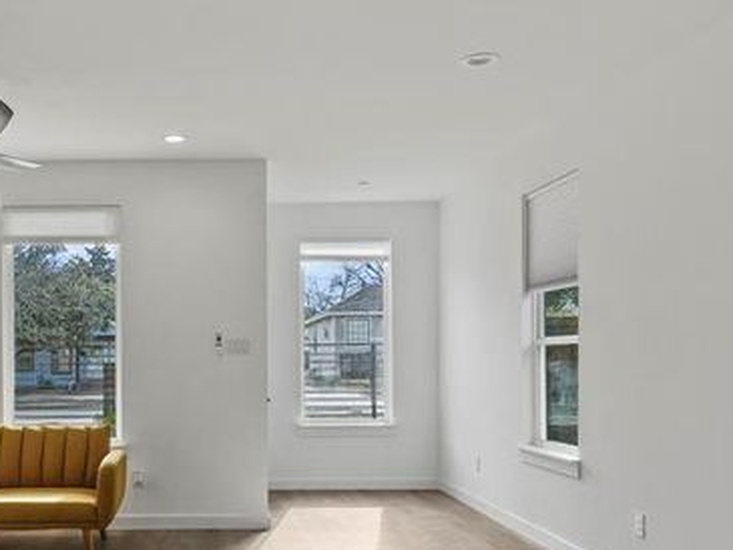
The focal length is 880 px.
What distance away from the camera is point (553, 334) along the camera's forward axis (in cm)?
629

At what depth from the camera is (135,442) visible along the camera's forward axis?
250 inches

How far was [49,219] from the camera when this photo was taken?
646 cm

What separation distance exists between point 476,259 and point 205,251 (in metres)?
2.32

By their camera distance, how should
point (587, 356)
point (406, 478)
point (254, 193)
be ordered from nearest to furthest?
point (587, 356), point (254, 193), point (406, 478)

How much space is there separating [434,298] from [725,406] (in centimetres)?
473

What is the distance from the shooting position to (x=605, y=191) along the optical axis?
17.5ft

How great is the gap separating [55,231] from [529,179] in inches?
136

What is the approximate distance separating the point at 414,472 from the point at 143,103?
486 centimetres

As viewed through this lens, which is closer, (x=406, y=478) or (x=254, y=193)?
(x=254, y=193)

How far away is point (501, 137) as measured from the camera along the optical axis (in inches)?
256

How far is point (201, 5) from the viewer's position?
3790mm

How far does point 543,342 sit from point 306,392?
2902 millimetres

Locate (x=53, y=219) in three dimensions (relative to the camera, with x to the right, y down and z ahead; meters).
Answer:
(-2.40, -0.43, 6.46)

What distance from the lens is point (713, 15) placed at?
432 cm

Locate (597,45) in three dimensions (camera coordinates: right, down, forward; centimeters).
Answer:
(106, -108, 464)

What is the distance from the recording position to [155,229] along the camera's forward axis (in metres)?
6.53

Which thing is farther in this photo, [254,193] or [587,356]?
[254,193]

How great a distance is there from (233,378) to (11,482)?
5.91ft

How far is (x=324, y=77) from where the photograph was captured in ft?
16.0

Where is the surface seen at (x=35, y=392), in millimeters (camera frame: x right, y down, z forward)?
(-2544, 895, 6350)

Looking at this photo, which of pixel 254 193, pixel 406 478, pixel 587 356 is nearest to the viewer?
pixel 587 356

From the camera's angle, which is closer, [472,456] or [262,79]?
[262,79]
